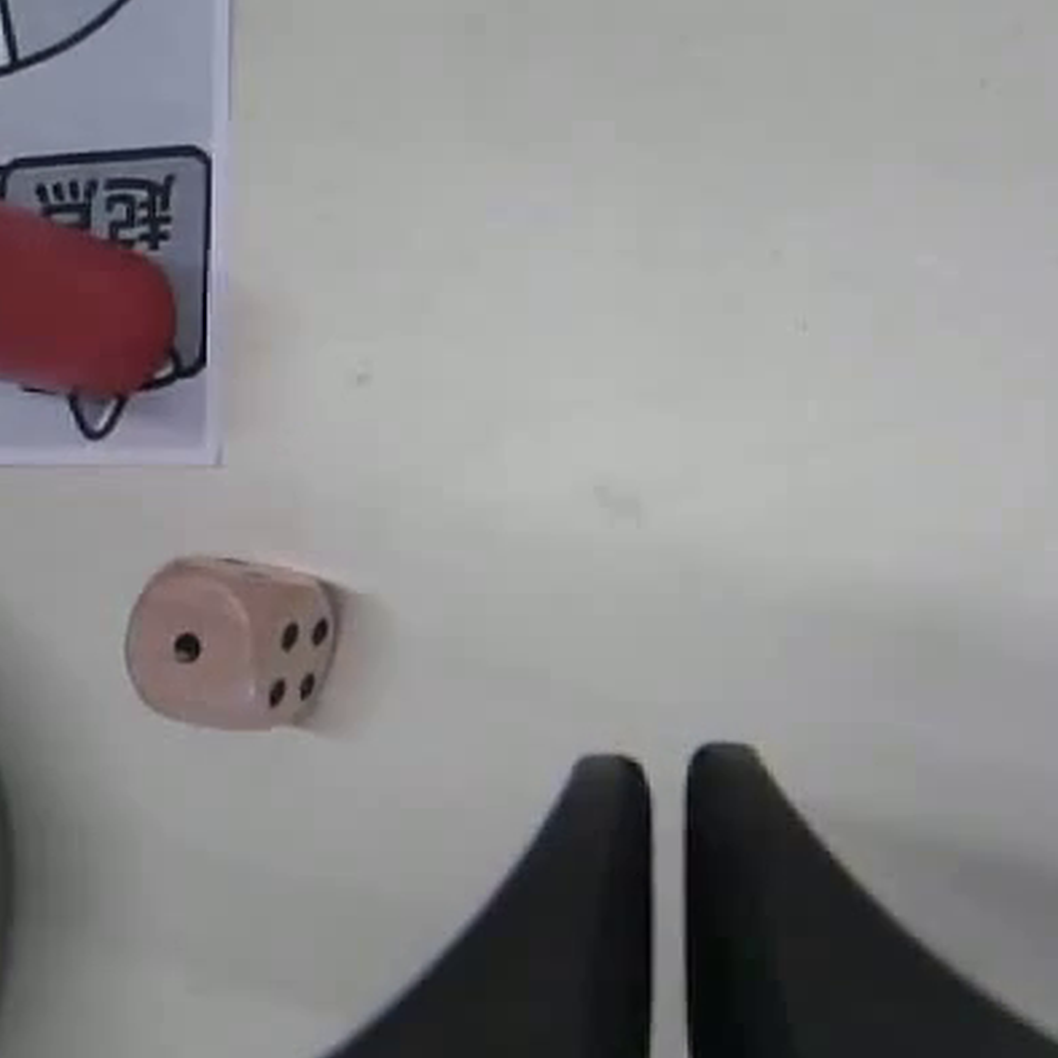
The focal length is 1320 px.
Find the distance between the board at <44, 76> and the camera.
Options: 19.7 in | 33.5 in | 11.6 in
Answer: 11.6 in
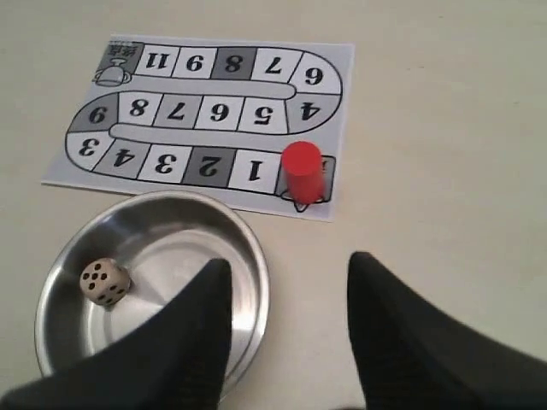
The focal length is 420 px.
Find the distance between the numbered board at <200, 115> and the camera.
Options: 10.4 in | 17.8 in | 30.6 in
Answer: 17.8 in
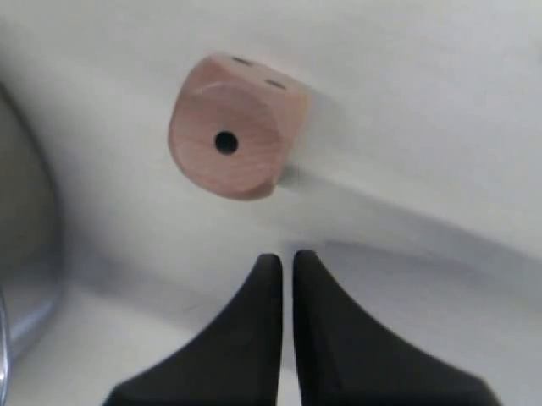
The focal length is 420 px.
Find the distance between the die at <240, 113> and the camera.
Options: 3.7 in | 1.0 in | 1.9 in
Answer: 3.7 in
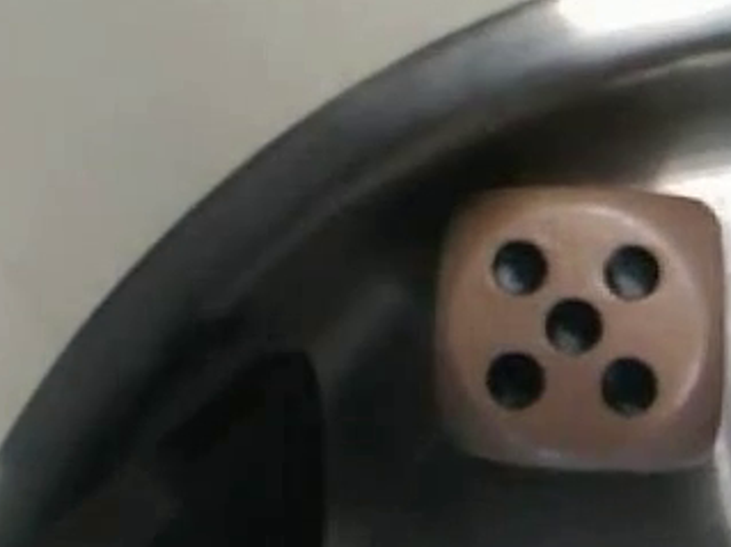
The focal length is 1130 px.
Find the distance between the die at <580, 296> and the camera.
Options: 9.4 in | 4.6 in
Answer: 4.6 in
